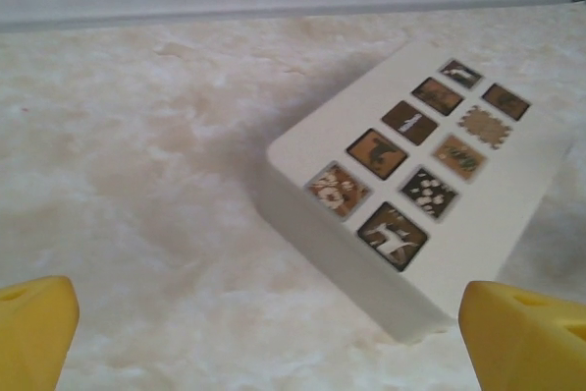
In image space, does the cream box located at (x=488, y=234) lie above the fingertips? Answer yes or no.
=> Yes.
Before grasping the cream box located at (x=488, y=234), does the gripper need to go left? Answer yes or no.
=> no
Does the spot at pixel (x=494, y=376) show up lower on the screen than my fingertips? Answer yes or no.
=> Yes.
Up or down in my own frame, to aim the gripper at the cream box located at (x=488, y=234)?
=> Down.
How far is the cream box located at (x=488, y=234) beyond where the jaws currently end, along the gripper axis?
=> Approx. 15.4 cm.
